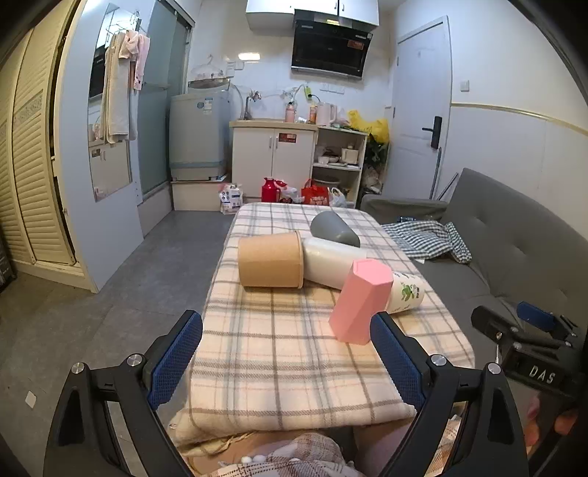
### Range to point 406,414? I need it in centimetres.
~17 centimeters

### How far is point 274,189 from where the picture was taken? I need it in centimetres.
~165 centimeters

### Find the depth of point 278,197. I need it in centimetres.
~172 centimeters

